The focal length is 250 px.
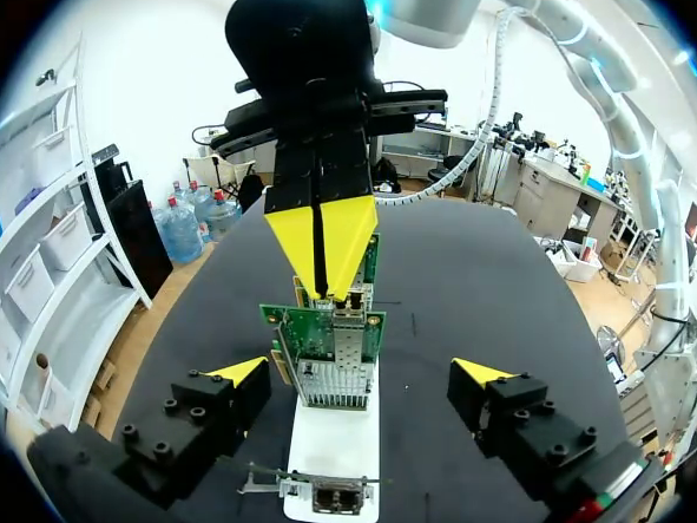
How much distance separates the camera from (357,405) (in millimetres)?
189

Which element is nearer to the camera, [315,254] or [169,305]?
[315,254]

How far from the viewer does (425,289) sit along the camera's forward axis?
34.4 centimetres

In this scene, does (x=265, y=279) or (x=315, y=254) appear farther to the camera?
(x=265, y=279)

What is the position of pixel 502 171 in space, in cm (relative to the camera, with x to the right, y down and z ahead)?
(143.6, -86.0, 189.4)

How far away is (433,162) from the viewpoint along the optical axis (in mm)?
2456

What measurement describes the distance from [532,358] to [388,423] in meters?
0.210

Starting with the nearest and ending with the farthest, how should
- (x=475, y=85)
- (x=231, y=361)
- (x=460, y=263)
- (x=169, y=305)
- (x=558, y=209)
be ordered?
(x=231, y=361) → (x=460, y=263) → (x=169, y=305) → (x=558, y=209) → (x=475, y=85)

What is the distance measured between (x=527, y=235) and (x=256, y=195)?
2073 millimetres

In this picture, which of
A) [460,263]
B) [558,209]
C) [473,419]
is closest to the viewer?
[473,419]

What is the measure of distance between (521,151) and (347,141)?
2206mm

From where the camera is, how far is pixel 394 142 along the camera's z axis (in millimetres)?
2509

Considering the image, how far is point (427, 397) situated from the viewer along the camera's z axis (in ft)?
0.716

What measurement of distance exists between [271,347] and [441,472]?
0.742ft

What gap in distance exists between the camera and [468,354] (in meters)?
0.257

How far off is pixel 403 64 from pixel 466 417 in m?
2.986

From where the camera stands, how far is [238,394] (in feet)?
0.231

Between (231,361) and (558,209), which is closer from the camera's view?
(231,361)

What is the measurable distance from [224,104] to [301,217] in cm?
313.9

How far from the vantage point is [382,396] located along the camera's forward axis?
22.2cm

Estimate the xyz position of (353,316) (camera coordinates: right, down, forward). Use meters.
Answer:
(0.002, 0.027, 0.119)

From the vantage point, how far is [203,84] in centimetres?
174.6

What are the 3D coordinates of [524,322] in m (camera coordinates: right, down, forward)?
(0.257, 0.088, 0.289)
